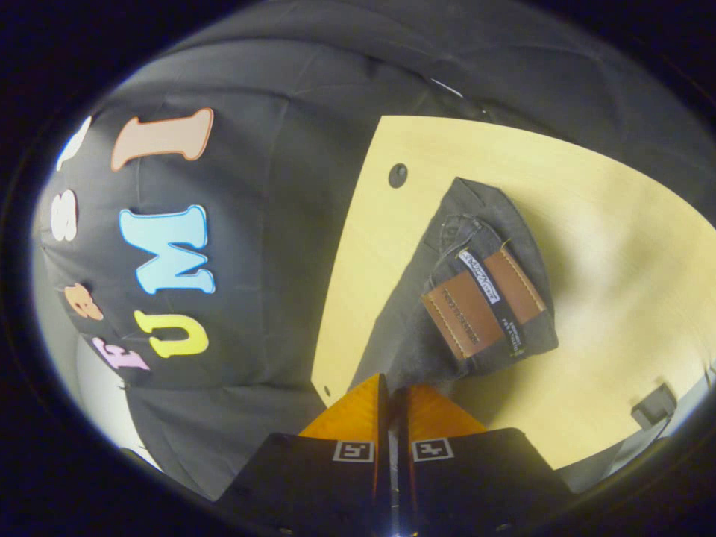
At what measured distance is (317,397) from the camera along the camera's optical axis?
130.0 centimetres

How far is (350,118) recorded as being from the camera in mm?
551

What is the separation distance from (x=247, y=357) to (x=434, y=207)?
1.06 m

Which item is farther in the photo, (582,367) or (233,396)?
(233,396)

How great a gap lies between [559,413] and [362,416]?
0.31 m

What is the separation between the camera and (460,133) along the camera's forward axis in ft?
1.00

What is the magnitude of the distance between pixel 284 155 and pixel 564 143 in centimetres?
60.8

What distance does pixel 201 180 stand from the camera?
0.47 metres

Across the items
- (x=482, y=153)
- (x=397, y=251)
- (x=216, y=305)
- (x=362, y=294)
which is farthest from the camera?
(x=216, y=305)

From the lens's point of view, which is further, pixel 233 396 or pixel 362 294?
pixel 233 396

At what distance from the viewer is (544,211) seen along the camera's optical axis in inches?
8.29

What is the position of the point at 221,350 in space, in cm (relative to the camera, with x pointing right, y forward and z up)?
(-62.4, 87.6, -40.2)

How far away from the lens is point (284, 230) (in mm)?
679

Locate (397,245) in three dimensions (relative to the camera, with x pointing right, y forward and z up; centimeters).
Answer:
(7.2, 43.6, 5.0)

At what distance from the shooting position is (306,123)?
516mm

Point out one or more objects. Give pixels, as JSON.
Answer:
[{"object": "waist", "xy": [485, 298]}]

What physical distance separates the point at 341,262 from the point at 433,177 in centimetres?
35.9

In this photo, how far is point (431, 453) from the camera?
54 mm
